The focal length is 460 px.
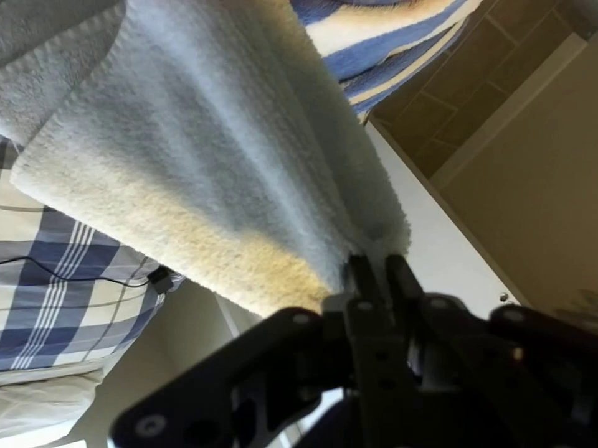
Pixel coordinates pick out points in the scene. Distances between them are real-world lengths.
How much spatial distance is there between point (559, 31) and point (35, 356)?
1.91m

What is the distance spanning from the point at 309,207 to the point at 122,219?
80 millimetres

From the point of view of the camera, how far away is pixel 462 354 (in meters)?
0.10

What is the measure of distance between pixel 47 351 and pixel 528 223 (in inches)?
65.25

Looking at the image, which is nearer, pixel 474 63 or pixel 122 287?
pixel 122 287

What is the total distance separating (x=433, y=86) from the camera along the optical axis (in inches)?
61.87

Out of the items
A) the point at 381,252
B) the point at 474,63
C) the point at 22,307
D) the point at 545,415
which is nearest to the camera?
the point at 545,415

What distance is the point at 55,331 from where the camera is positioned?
103.9cm

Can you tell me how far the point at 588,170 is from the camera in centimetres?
163.0

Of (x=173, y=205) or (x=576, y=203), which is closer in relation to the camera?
(x=173, y=205)

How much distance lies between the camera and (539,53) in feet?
5.45

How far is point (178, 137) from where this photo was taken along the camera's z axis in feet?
0.58

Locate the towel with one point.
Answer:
(187, 137)

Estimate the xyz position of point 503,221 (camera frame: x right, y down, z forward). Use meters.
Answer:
(0.813, -0.008, 1.827)

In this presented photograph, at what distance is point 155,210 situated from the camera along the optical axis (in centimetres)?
18.4

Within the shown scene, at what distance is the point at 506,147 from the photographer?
182.6 cm

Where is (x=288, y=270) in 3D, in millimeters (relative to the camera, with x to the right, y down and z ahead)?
(-4, 18, 177)

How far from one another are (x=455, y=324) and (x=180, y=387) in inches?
2.74
